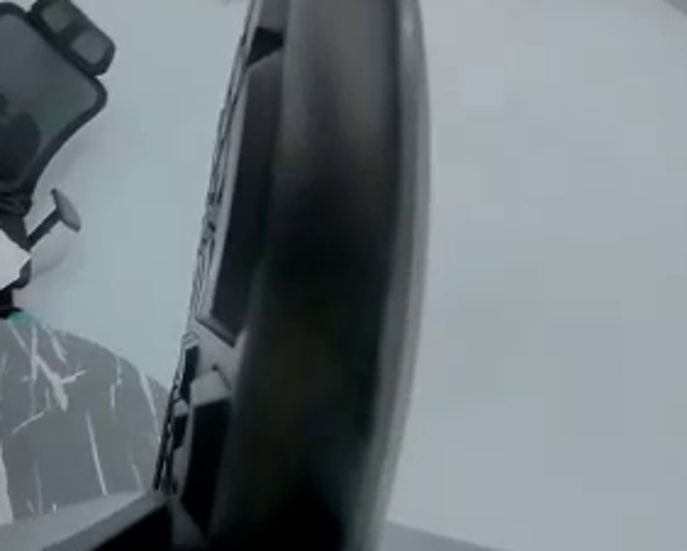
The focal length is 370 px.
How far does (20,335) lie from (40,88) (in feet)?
3.71

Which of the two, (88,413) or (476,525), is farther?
(476,525)

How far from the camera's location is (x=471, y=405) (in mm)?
692

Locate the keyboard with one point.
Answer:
(313, 186)

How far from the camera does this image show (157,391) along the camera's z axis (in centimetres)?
60.0

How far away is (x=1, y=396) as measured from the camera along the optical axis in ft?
0.89

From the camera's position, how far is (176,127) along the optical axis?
121.4 centimetres

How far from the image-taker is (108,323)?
3.029ft

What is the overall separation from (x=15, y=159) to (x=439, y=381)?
4.792 ft

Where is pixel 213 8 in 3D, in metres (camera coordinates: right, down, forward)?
(-0.495, -1.252, 1.459)

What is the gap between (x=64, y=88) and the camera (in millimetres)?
1010

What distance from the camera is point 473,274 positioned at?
0.79 meters

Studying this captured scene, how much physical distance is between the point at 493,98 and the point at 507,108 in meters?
0.05

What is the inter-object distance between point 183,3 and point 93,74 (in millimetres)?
587

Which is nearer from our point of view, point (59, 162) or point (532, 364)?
point (532, 364)

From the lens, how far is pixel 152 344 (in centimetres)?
86.7

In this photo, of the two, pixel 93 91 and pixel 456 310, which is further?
pixel 93 91

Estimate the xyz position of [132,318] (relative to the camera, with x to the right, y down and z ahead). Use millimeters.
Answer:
(-583, 116, 913)
